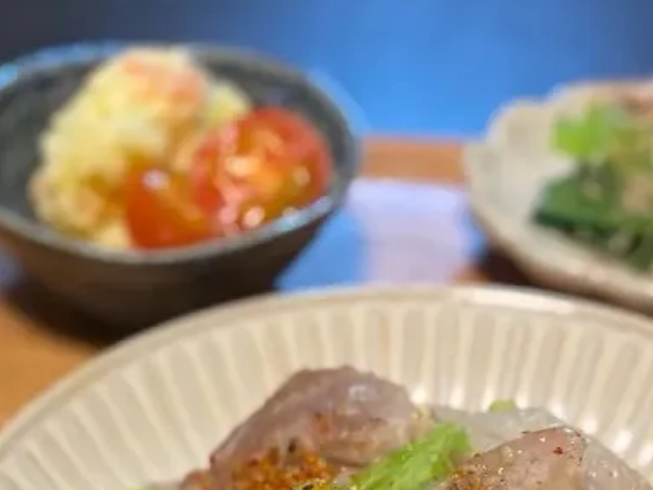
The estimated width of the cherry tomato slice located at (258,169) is 2.2 centimetres.
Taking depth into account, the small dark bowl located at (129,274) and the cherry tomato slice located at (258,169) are 4.2 centimetres apart.
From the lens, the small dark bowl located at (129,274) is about 48.6 centimetres away.
